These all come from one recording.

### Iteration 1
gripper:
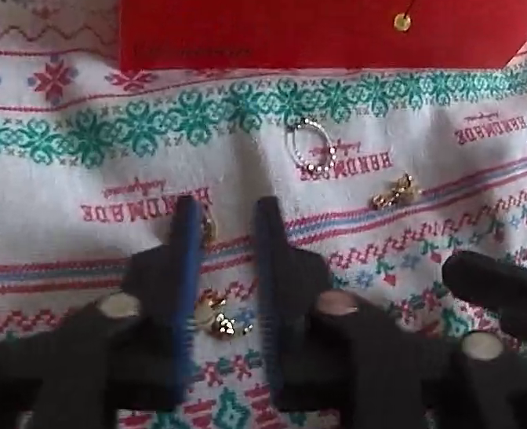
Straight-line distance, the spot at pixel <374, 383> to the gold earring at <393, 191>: 11 centimeters.
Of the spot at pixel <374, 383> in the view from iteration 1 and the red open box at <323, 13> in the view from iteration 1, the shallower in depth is the spot at pixel <374, 383> in the view from iteration 1.

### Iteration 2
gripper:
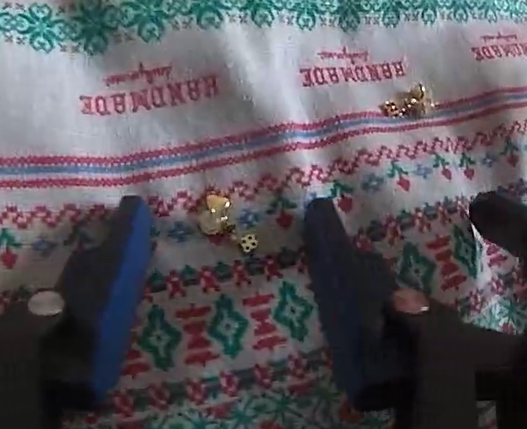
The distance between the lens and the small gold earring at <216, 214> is 13 centimeters.
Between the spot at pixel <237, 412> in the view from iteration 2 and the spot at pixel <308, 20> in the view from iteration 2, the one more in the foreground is the spot at pixel <237, 412> in the view from iteration 2.
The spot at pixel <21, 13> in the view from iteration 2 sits 12 centimeters from the camera.
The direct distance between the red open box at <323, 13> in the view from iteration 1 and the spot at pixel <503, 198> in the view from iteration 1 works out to 10 centimeters.
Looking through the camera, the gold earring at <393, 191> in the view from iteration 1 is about 17 centimeters away.
